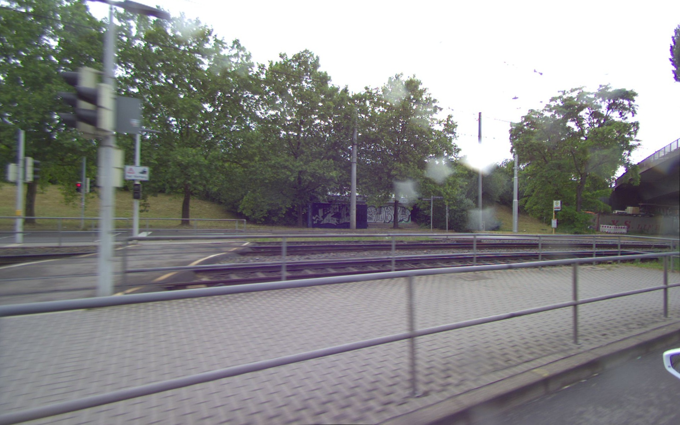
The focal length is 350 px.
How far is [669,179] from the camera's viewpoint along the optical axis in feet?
163

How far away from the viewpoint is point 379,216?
48.4 m

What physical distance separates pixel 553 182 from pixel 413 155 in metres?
19.0

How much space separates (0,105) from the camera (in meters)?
19.6

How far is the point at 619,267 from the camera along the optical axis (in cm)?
978

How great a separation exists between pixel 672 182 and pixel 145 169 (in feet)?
212

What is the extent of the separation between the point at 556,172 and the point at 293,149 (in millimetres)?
28366

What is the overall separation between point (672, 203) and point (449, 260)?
8793cm

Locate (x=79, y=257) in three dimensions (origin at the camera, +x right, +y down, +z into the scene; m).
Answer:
(-6.78, 1.05, 8.97)

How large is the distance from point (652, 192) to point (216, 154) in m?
70.0

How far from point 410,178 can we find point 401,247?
53.2 ft

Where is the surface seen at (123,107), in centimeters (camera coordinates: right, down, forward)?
(-311, -146, 494)

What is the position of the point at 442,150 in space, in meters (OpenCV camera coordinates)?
(10.26, -6.43, 35.95)

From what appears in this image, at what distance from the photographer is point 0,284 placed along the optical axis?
579 cm

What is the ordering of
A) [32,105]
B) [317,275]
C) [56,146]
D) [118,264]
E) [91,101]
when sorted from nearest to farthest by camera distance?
1. [91,101]
2. [118,264]
3. [317,275]
4. [32,105]
5. [56,146]

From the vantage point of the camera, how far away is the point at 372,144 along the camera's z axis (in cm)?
3576

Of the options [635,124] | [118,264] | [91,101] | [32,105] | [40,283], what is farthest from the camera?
[635,124]

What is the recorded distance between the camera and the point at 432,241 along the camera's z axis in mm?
18078

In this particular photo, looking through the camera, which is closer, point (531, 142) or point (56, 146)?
point (56, 146)

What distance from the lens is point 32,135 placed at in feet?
65.9

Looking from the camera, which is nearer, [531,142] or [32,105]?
[32,105]

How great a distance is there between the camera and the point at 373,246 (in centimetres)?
1476

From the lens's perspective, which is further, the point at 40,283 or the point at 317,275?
the point at 317,275
